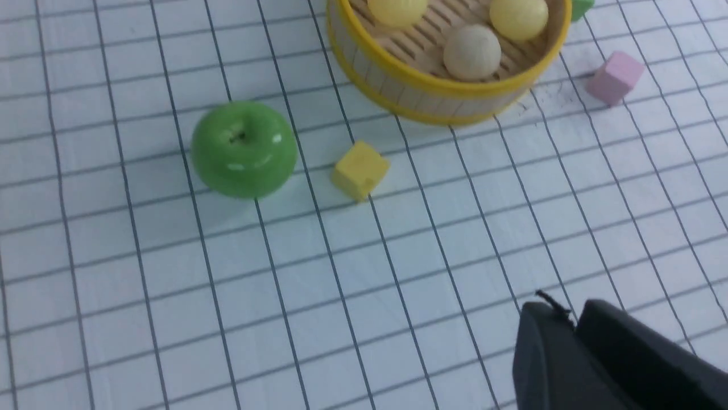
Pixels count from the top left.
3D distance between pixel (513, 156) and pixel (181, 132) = 31.4 cm
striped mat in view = no
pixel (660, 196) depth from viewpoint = 52.8 cm
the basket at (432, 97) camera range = 45.2 cm
